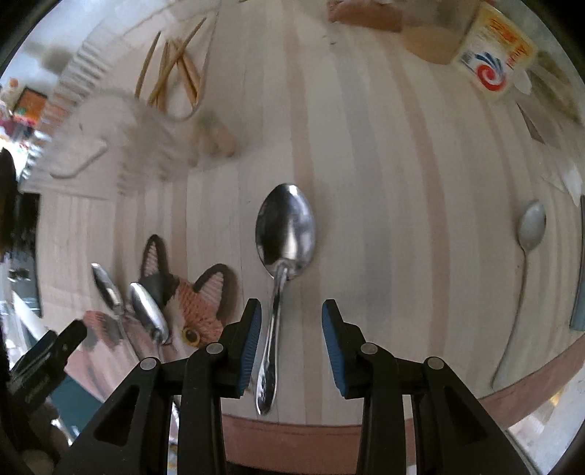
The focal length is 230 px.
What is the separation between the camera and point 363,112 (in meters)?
0.129

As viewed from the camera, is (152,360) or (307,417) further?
(307,417)

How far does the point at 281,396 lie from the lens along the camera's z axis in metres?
0.136

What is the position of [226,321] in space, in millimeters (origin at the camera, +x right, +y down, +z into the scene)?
(-44, 50, 144)

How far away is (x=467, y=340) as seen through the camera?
0.369 ft

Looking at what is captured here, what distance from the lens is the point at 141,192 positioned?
0.163 meters

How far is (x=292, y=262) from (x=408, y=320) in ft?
0.266

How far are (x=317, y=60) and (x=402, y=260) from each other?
0.165 m

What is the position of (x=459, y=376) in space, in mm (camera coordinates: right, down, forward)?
(124, 95, 111)

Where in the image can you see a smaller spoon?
(527,249)

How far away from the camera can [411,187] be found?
124 millimetres

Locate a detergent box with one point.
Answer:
(490, 61)

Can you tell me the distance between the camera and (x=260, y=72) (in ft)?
0.470

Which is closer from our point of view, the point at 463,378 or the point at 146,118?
the point at 146,118

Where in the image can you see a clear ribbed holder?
[121, 121]

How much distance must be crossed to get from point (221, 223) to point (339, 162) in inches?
3.39

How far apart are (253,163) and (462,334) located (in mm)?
186

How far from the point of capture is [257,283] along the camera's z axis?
0.462 feet

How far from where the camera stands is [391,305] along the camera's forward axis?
0.125m

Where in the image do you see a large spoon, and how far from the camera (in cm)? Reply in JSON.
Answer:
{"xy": [285, 234], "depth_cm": 12.4}
